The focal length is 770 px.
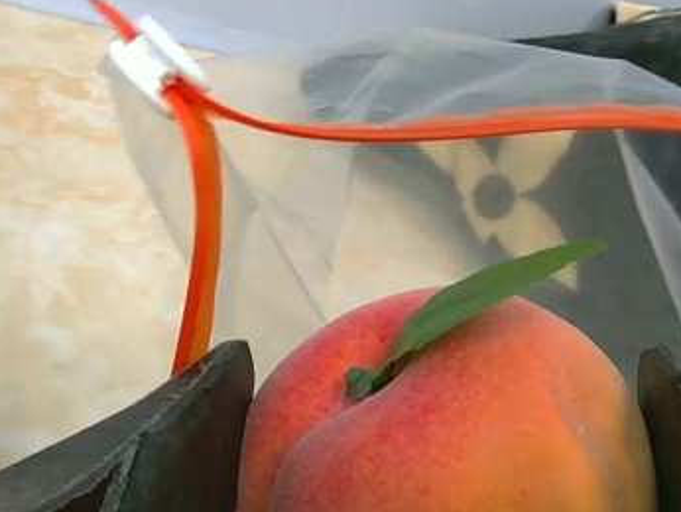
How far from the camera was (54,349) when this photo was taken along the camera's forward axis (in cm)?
37.5

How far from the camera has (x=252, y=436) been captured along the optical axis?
0.438 feet

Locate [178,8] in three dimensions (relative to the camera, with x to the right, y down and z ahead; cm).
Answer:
(-12.5, -19.4, 62.6)

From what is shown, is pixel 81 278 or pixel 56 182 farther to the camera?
pixel 56 182

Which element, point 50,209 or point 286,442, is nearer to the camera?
point 286,442

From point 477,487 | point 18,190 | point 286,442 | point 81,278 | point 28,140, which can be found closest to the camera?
point 477,487

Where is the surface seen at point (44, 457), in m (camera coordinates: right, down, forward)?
(-0.035, 0.024, 0.098)

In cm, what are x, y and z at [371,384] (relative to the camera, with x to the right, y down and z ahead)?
(0.5, 2.0, 12.2)

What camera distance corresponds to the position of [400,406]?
11.0cm

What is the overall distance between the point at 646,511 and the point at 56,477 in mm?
83

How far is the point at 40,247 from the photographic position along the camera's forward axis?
415 millimetres

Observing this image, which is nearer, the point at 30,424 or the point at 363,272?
the point at 30,424

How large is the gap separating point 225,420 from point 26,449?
23.9 cm

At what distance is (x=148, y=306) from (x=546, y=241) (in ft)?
0.804

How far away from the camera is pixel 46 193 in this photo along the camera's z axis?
0.444 m

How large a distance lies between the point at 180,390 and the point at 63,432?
9.86 inches

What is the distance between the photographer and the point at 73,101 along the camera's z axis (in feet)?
1.672

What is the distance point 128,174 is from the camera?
0.480 m

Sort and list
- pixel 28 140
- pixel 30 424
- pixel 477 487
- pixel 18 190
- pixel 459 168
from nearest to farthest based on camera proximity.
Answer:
pixel 477 487
pixel 30 424
pixel 18 190
pixel 28 140
pixel 459 168

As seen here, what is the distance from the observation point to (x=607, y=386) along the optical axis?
0.118 metres

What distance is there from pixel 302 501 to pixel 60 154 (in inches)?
15.92

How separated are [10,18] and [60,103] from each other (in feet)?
0.295

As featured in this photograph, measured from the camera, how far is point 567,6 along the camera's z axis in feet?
2.313
